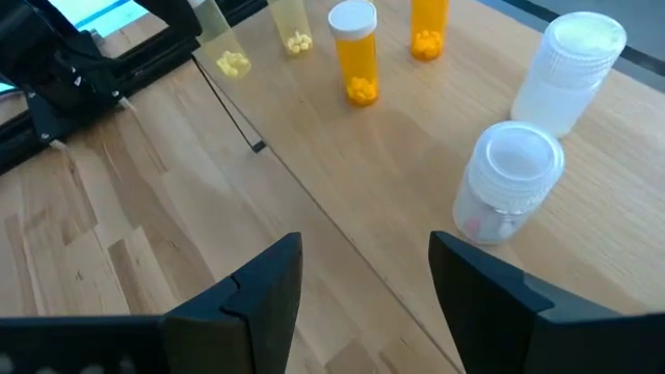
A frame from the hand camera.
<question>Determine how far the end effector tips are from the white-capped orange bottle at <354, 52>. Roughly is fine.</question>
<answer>5 inches.</answer>
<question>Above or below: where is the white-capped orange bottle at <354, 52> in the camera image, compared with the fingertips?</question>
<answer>Above.</answer>
